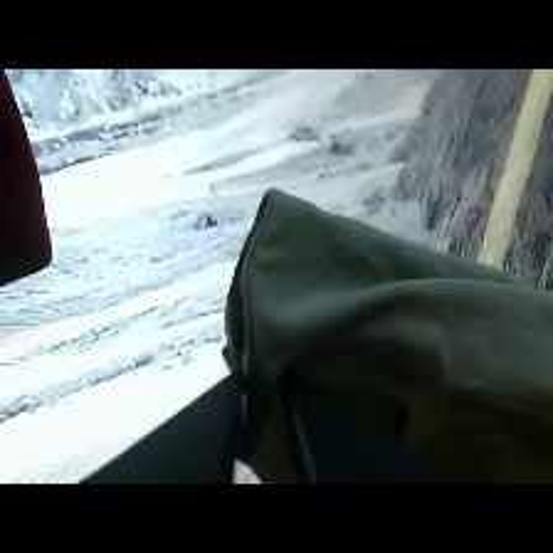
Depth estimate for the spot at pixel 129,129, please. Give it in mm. It's roughly 281 mm from the lens.
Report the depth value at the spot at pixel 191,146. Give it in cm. Close to 29.4 cm.
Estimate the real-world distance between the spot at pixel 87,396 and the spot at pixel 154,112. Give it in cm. About 13.9 cm, straight-line.
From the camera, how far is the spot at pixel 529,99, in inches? About 15.1 in from the camera.
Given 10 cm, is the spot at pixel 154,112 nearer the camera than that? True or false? False
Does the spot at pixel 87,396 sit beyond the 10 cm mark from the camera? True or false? True
